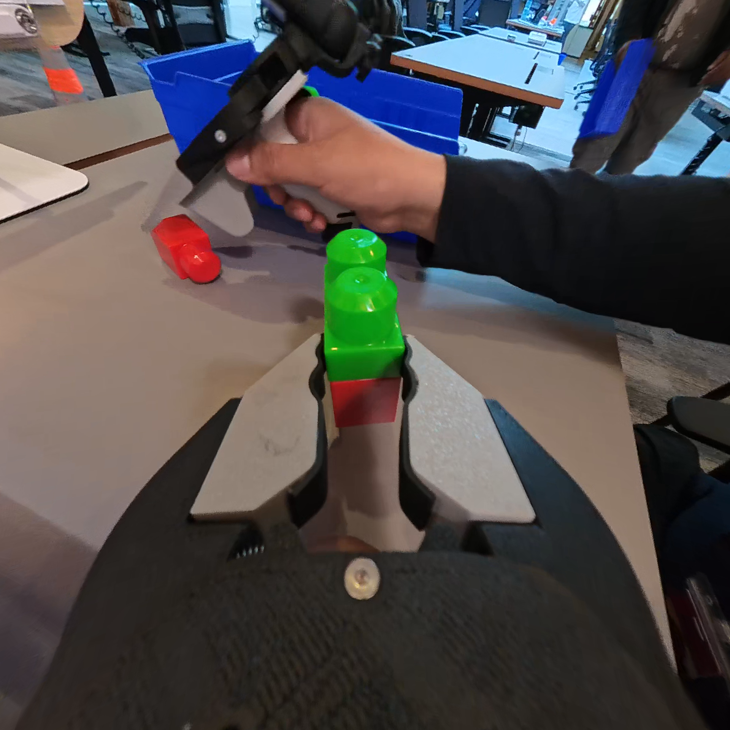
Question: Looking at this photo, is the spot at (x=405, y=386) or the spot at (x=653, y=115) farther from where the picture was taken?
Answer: The spot at (x=653, y=115)

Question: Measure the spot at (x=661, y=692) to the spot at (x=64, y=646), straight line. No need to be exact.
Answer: 9 cm

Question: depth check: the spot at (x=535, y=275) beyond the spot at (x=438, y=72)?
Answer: No

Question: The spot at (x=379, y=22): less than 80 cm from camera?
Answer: No

